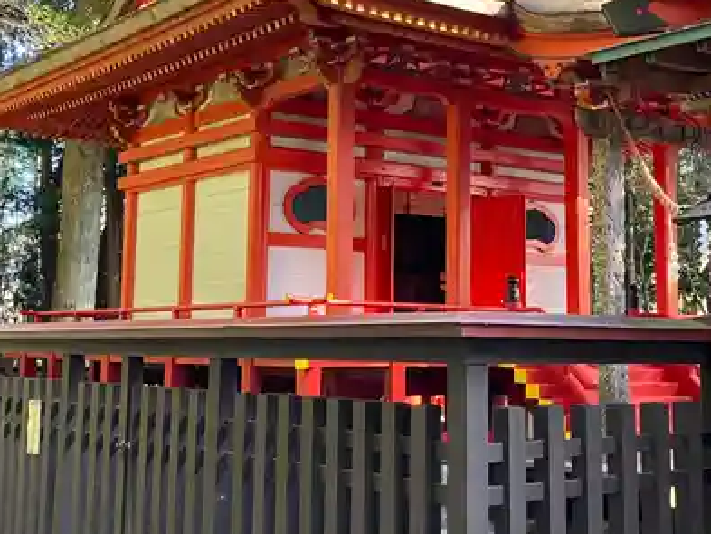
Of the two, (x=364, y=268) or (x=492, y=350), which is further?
(x=364, y=268)

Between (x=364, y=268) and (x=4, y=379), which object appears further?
(x=364, y=268)

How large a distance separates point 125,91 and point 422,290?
337 centimetres

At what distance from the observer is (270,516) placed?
3.36 m

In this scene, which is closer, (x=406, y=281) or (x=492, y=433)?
(x=492, y=433)

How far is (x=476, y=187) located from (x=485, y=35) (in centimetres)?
232

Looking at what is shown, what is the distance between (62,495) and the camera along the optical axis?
4.49 m

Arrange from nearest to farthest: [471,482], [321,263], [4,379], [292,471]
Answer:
[471,482]
[292,471]
[4,379]
[321,263]

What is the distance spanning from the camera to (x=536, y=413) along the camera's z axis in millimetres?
2773

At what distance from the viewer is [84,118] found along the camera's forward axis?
1065 cm

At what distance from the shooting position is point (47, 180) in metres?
22.0

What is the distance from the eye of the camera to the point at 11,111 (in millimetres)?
10222

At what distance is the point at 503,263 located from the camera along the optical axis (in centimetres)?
912

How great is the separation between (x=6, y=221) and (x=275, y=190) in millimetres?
16746

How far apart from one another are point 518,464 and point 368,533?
0.53 meters

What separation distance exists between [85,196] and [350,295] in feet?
28.1

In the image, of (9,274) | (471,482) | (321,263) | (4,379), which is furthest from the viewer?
(9,274)

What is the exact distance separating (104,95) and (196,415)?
6.49 meters

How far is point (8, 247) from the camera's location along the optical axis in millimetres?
22501

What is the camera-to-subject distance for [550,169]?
30.2 ft

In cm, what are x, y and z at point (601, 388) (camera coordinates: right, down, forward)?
(162, 80, 674)

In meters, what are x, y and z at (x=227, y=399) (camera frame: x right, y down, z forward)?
(-0.45, 0.46, 3.65)

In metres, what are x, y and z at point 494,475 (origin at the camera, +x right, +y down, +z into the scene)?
(0.36, 0.54, 2.68)
